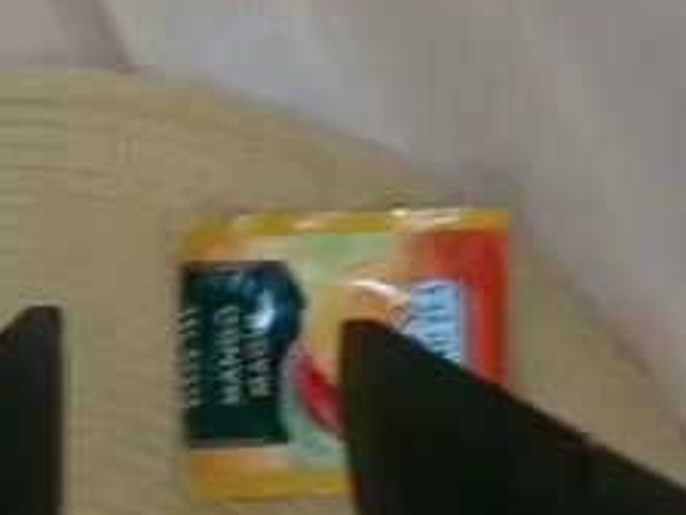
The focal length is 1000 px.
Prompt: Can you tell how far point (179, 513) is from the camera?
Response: 9.6 in

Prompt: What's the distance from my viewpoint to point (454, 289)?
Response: 10.0 in

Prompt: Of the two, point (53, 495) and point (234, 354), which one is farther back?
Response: Point (234, 354)

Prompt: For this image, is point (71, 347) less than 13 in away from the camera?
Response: Yes

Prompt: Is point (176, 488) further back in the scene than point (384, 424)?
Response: Yes

